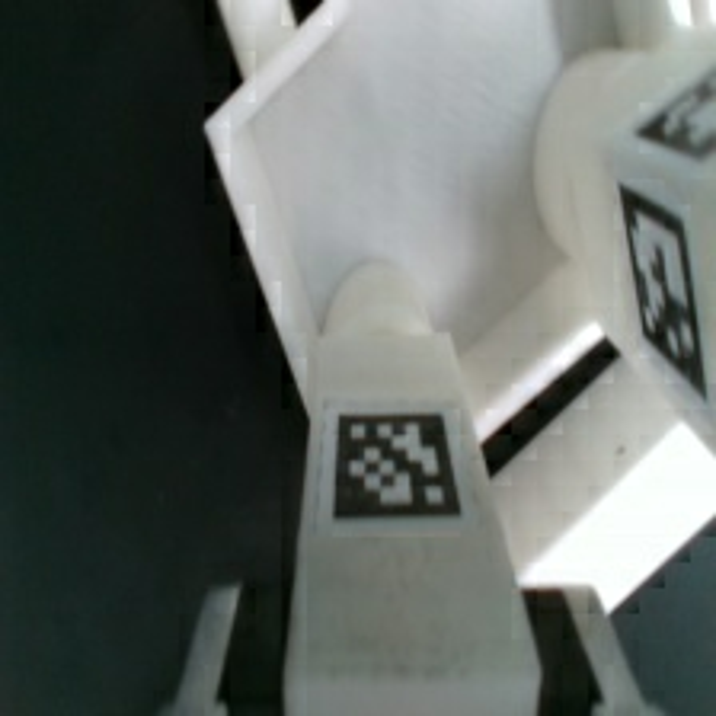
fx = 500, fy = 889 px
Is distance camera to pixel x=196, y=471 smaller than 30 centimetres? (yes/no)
Yes.
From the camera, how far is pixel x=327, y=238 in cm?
~14.6 centimetres.
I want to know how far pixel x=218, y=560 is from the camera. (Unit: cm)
~16.5 centimetres.
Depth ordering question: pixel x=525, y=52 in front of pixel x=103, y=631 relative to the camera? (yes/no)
Yes.
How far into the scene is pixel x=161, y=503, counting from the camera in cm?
~16.0 centimetres.
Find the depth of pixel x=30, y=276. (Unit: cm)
~14.5 centimetres.
